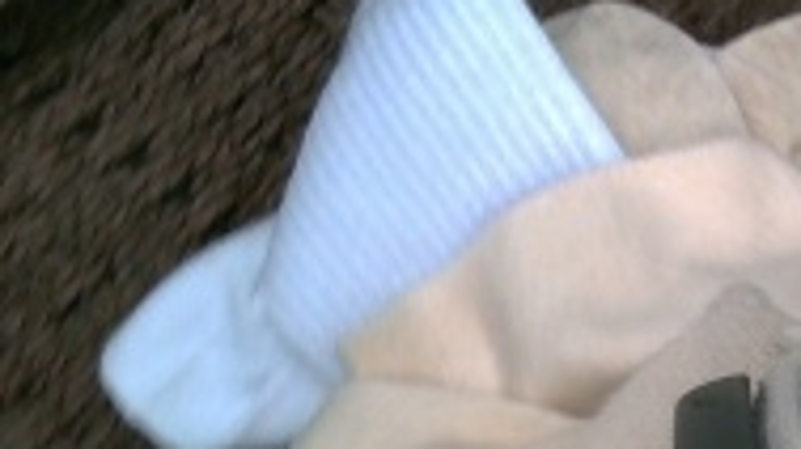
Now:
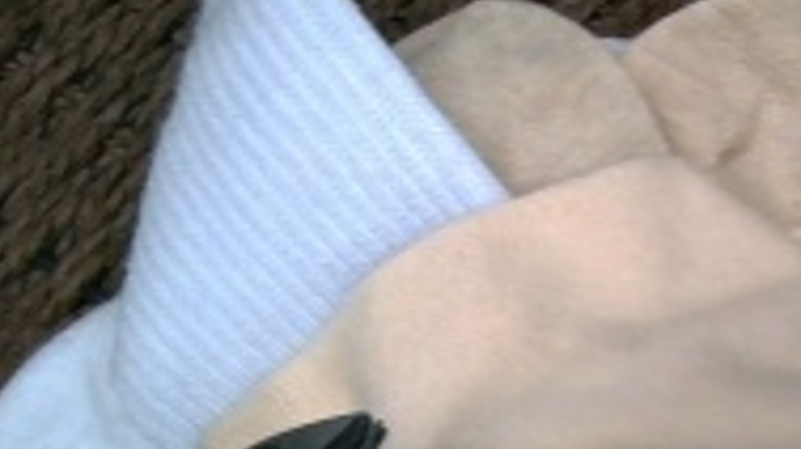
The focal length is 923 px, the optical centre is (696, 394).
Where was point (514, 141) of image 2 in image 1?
[627, 117]
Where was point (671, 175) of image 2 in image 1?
[759, 153]
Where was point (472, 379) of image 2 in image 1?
[598, 297]
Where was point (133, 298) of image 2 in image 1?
[292, 218]
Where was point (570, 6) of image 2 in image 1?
[665, 17]
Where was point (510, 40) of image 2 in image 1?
[626, 35]
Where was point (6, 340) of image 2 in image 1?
[140, 261]
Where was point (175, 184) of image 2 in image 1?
[342, 123]
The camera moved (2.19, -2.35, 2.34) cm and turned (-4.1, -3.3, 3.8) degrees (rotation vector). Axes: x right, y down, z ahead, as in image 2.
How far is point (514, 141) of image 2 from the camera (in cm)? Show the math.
Match in image 1: (627, 117)
Lens distortion: small
Corrected for the turn = (627, 117) rotated by (4.1, 3.3, -3.8) degrees = (658, 48)
Disparity in x = 658 - 514 = 144 px
Pixels from centre = 658 - 696 = -38 px
Depth = (focal length · move right - pixels from centre · move ahead) / disparity = (923 · 2.19 - (-38) · 2.34) / 144 = (2021.37 - (-88.92)) / 144 = 2110.29 / 144 = 14.7 cm
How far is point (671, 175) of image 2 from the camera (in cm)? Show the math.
Match in image 1: (759, 153)
Lens distortion: small
Corrected for the turn = (759, 153) rotated by (4.1, 3.3, -3.8) degrees = (796, 74)
Disparity in x = 796 - 671 = 125 px
Pixels from centre = 796 - 696 = 100 px
Depth = (focal length · move right - pixels from centre · move ahead) / disparity = (923 · 2.19 - 100 · 2.34) / 125 = (2021.37 - 234) / 125 = 1787.37 / 125 = 14.3 cm
